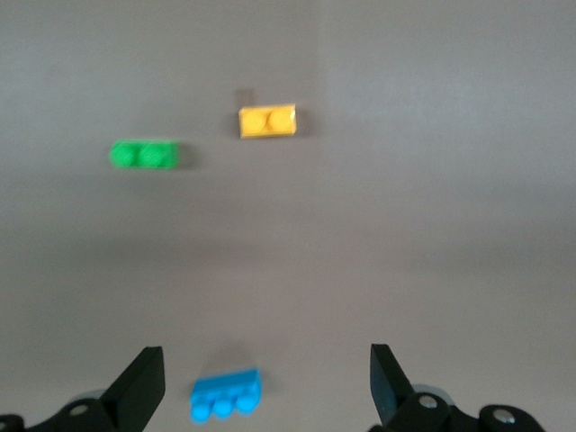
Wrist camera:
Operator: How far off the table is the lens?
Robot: ~45.6 centimeters
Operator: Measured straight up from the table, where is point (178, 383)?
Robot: ~0.0 centimeters
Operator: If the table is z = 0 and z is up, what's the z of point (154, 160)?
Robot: ~5.2 centimeters
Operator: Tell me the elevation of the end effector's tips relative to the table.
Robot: ~31.0 centimeters
